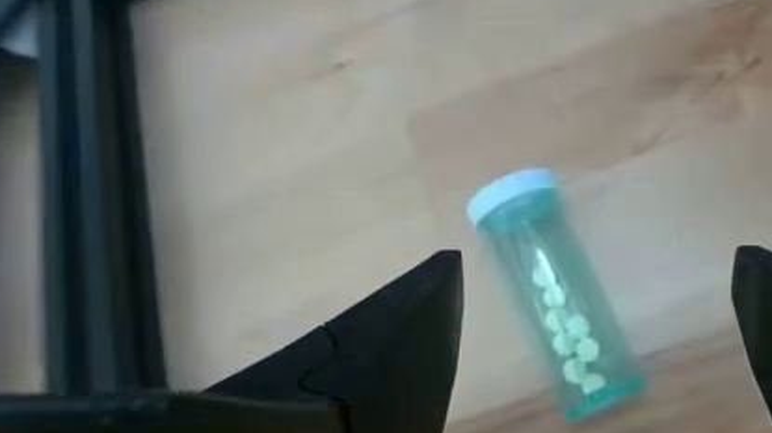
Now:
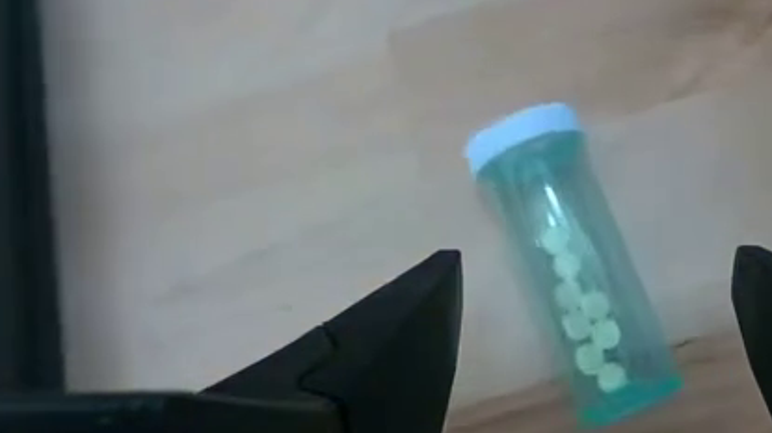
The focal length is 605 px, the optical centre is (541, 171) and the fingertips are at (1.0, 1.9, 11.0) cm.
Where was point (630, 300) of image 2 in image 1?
[604, 323]
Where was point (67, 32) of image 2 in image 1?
[161, 136]
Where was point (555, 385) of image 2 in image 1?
[547, 393]
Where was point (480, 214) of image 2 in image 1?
[483, 258]
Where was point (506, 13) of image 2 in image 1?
[499, 93]
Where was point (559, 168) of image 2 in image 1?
[539, 220]
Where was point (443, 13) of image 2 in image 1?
[448, 97]
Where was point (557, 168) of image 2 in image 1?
[537, 220]
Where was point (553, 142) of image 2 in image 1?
[532, 199]
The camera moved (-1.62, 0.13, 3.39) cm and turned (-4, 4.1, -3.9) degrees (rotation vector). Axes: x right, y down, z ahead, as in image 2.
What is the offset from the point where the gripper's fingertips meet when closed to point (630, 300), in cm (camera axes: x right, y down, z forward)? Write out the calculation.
Same point in image 1: (604, 323)
Lens distortion: small
Without the rotation = (604, 323) rotated by (4, -4.1, 3.9) degrees = (551, 281)
Shift in x = 551 − 630 = -79 px
Pixels from centre = 551 − 541 = 10 px
Depth = (focal length × move right − pixels from centre × move ahead) / shift = (605 × (-1.62) − 10 × 3.39) / (-79) = (-980.1 − 33.9) / (-79) = -1014 / (-79) = 12.8 cm
Right of the camera = (x − centre x) × depth / focal length = (630 − 541) × 12.8 / 605 = 1.9 cm
Down from the camera = (y − centre y) × depth / focal length = (300 − 171) × 12.8 / 605 = 2.7 cm
Offset = (right, down, depth) − fingertips = (1.9, 2.7, 12.8) − (1.0, 1.9, 11.0) = (0.9, 0.8, 1.8) cm
Would closing now pinch that exact spot? maybe
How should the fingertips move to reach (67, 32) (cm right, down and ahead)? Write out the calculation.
Same point in image 1: (161, 136)
Lens distortion: small
Without the rotation = (161, 136) rotated by (4, -4.1, 3.9) degrees = (99, 62)
Shift in x = 99 − 67 = 32 px
Pixels from centre = 99 − 541 = -442 px
Depth = (focal length × move right − pixels from centre × move ahead) / shift = (605 × (-1.62) − (-442) × 3.39) / 32 = (-980.1 − (-1498.38)) / 32 = 518.28 / 32 = 16.2 cm
Right of the camera ≈ -12.9 cm
Down from the camera ≈ -3.8 cm
Offset = (right, down, depth) − fingertips = (-12.9, -3.8, 16.2) − (1.0, 1.9, 11.0) = (-13.9, -5.7, 5.2) cm
Would closing now pinch that exact spot? no
